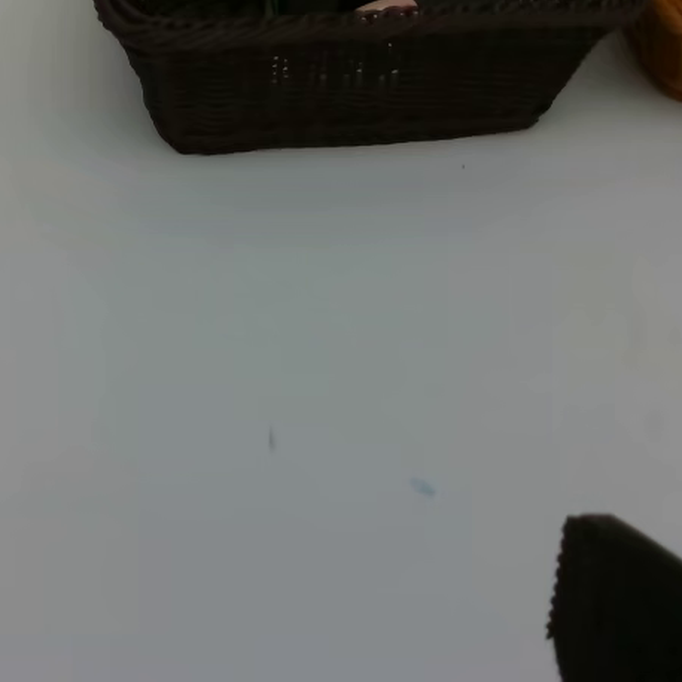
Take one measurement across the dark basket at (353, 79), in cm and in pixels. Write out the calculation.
Physical span ≈ 25.0 cm
Edge pixels: (128, 61), (582, 61)
Span in the image = 582 − 128 = 454 px
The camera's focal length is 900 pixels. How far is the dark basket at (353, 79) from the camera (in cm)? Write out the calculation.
Depth = focal length × physical span / span in the image = 900 × 25.0 / 454 = 49.6 cm
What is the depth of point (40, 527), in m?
0.399
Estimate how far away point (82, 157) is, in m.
0.534
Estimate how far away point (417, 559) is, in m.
0.401
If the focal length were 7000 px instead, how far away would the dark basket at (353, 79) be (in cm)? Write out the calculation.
Depth = focal length × physical span / span in the image = 7000 × 25.0 / 454 = 385.5 cm
